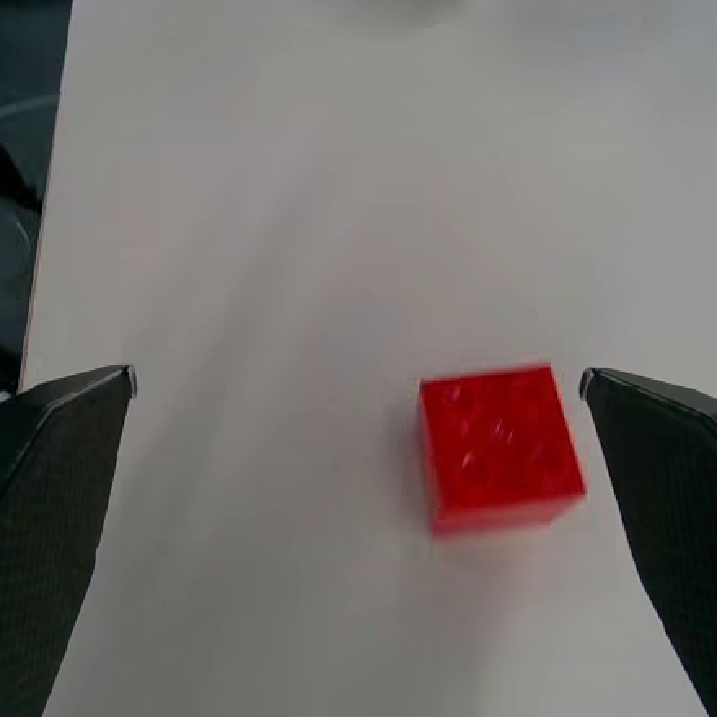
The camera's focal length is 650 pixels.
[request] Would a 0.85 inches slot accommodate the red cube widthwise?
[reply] no
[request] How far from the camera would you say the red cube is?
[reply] 5.5 inches from the camera.
